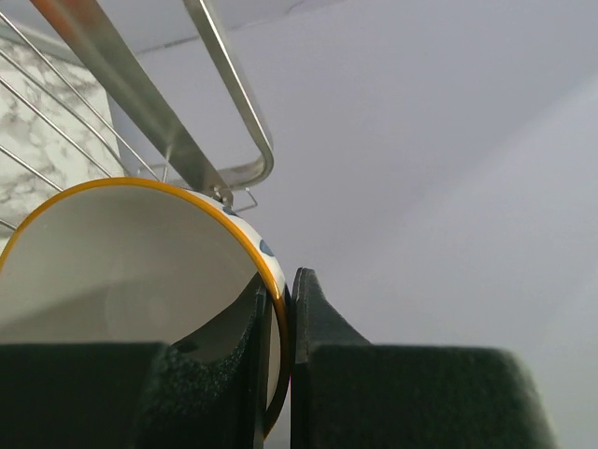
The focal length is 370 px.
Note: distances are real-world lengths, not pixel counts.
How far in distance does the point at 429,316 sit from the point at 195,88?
0.658m

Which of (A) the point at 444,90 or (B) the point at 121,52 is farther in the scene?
(A) the point at 444,90

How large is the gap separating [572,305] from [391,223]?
1.209 ft

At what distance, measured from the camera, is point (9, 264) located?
0.471 feet

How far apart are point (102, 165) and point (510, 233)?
777 mm

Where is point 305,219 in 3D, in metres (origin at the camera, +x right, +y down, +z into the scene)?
(0.005, -0.020, 0.744)

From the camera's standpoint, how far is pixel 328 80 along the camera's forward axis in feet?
2.283

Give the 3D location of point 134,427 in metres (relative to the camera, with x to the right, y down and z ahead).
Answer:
(-0.013, 0.016, 0.029)

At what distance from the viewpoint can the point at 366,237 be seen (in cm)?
72.4

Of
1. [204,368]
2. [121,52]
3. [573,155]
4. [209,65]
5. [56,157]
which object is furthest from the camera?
[209,65]

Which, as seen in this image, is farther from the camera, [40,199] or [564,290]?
[564,290]

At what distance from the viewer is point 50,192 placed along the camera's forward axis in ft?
1.864

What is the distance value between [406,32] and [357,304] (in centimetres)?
52.2

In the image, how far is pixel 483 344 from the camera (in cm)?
71.4

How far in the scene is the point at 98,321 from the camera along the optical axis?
17.0 centimetres

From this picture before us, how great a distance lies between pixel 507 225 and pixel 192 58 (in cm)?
69.2

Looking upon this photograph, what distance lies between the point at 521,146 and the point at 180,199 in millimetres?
682

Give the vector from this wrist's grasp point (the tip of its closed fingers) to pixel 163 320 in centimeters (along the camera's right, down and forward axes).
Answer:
(-6.0, 2.5, 2.6)

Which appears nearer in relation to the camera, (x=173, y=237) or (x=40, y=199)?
(x=173, y=237)

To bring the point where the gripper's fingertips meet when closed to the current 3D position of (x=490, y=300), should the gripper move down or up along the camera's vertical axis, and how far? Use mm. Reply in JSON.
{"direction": "down", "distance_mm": 119}

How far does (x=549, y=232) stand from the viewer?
66.4 centimetres

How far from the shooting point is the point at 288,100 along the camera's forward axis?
716 millimetres

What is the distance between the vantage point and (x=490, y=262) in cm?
68.9

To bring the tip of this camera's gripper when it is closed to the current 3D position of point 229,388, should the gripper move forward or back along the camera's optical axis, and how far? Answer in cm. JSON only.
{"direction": "back", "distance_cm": 10.1}

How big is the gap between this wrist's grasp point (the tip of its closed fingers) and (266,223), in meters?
0.616

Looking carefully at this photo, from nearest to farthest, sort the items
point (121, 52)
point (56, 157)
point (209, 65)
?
point (121, 52)
point (56, 157)
point (209, 65)

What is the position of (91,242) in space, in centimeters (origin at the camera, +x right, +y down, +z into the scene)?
(-9.2, 0.6, 15.9)
